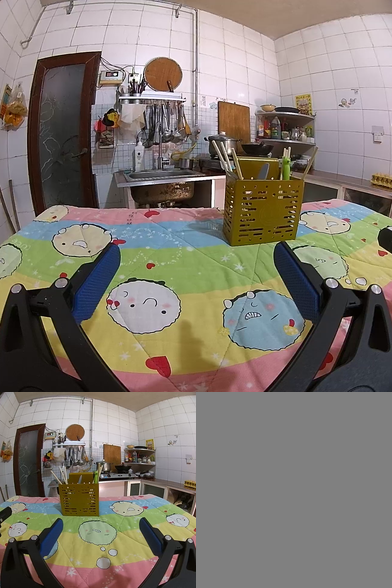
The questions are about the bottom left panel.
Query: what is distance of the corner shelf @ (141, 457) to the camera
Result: Depth: 1.89 m.
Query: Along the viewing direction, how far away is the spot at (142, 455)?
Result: Close to 1.89 m.
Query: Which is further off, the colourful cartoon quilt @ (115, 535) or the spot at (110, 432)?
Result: Probably the spot at (110, 432).
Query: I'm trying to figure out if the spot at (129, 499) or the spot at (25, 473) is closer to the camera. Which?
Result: That would be the spot at (129, 499).
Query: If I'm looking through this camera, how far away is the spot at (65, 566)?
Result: About 0.13 m from the camera.
